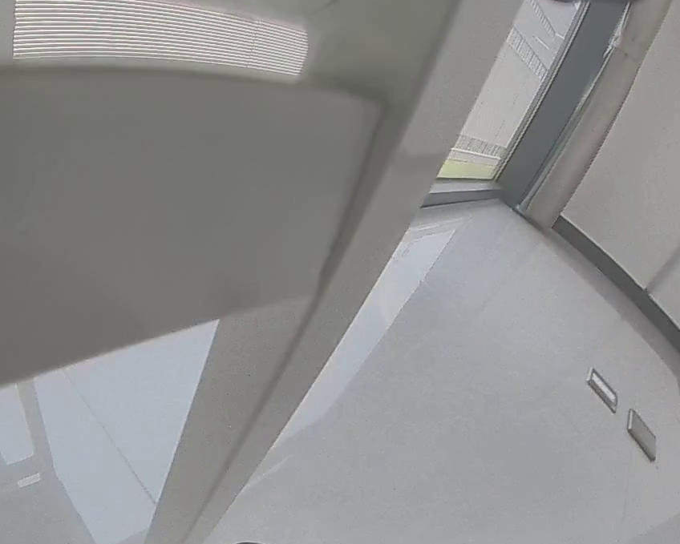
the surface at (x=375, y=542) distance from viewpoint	42.2 centimeters.
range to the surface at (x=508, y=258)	152.8 centimeters.
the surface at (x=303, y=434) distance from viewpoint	49.8 centimeters.
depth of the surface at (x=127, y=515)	30.6 centimeters.
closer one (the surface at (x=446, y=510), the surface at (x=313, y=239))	The surface at (x=313, y=239).
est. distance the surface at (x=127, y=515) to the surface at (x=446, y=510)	41.3 centimeters.
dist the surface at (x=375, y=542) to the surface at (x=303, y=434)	15.9 centimeters.
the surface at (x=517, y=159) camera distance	222.2 centimeters.
